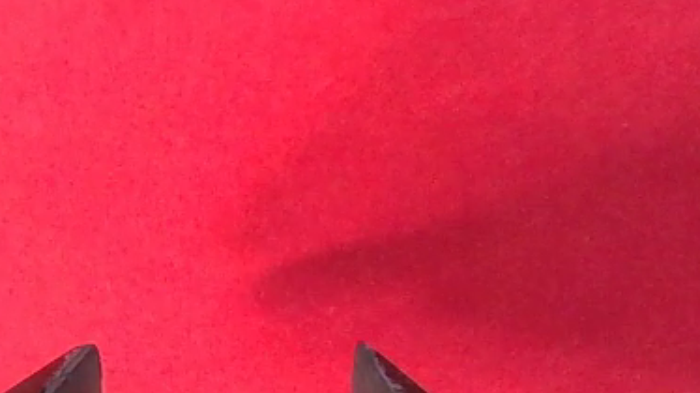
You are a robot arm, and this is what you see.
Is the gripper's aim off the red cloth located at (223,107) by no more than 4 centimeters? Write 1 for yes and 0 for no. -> 1
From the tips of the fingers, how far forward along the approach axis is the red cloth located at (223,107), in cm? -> 5.3 centimeters
